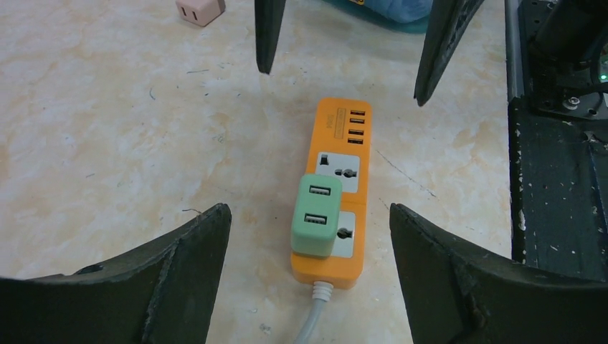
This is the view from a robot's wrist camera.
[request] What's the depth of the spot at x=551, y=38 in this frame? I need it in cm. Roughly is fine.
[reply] About 33 centimetres from the camera.
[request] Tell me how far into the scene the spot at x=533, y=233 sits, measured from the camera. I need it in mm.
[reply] Around 247 millimetres.
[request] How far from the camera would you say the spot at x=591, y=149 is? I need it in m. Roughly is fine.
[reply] Close to 0.28 metres.
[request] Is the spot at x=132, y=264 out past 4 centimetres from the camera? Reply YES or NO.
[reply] YES
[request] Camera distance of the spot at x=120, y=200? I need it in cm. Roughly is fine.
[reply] The depth is 26 centimetres.
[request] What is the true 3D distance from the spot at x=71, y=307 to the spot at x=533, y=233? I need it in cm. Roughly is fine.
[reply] Just about 30 centimetres.
